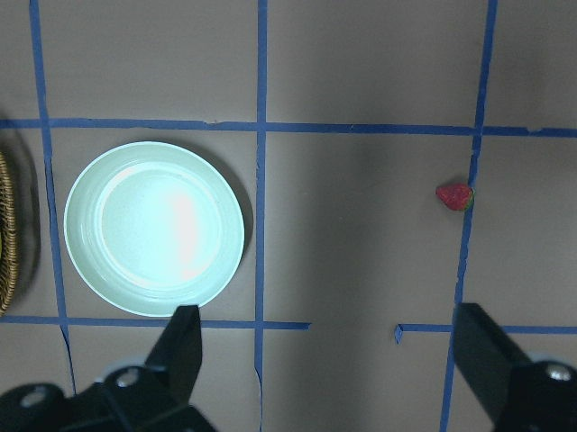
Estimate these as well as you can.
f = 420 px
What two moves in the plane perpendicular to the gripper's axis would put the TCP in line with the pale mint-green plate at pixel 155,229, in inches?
left 7.1 inches and down 1.8 inches
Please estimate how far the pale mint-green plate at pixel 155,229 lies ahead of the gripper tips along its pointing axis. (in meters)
0.318 meters
